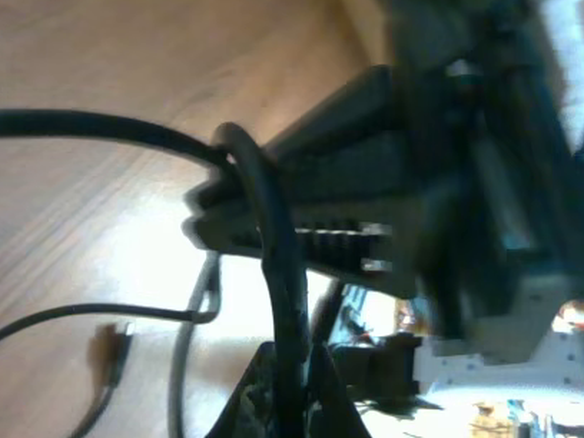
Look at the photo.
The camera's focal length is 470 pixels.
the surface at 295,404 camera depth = 7.5 cm
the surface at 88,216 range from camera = 38.7 cm
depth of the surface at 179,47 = 49.2 cm
